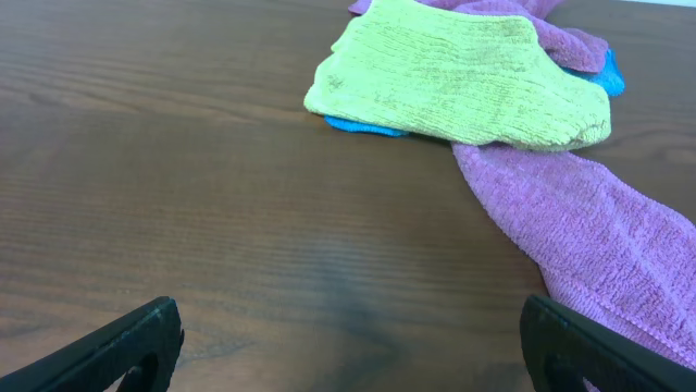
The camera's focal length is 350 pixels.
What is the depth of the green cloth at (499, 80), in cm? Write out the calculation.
Physical size: about 25.1 cm
Opposite edges: (331, 55), (607, 97)
Size in pixels = sqrt((607 - 331)^2 + (97 - 55)^2) = 279 px
Depth = focal length * physical size / size in pixels = 350 * 25.1 / 279 = 31.5 cm
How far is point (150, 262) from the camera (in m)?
0.222
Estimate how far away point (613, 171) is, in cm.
30.4
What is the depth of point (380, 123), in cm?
29.1
